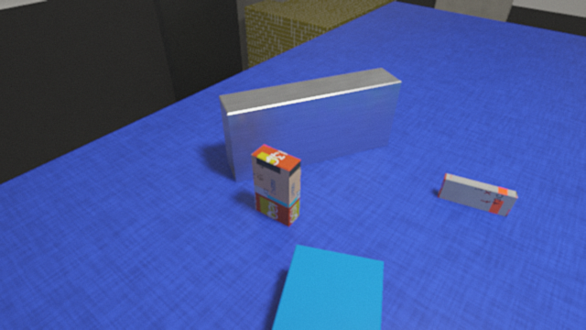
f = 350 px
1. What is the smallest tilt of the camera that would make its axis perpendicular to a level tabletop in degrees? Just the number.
51
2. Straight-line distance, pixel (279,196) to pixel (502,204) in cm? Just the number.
19.4
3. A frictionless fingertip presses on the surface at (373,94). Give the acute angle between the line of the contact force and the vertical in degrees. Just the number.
90
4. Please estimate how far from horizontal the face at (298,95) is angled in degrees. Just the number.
1
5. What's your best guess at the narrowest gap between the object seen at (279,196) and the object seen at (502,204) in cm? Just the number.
13.2
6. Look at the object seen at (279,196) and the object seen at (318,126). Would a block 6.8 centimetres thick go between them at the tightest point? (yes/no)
No
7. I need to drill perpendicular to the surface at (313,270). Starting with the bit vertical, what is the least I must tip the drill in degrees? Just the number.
0
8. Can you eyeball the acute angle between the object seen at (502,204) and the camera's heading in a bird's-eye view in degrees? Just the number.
66
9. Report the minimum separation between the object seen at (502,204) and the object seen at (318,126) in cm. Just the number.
8.2
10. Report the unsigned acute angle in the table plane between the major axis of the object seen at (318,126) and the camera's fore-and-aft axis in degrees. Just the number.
68
